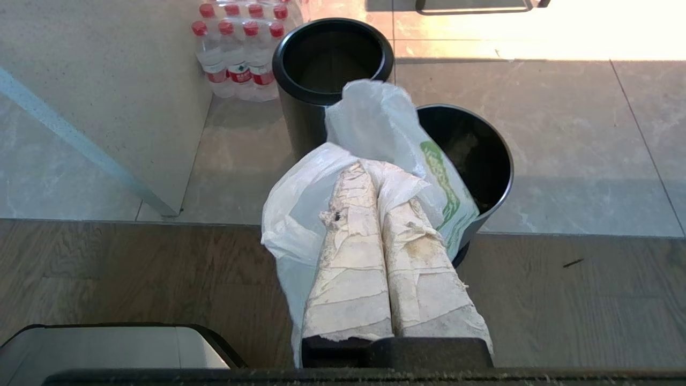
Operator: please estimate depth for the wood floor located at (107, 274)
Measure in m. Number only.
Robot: 0.761
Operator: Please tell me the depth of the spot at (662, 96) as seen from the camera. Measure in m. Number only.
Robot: 0.929
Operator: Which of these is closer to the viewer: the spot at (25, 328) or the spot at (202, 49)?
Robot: spot at (25, 328)
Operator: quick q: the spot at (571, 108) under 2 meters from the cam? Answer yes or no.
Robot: yes
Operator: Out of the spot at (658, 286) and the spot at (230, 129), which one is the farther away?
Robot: spot at (230, 129)
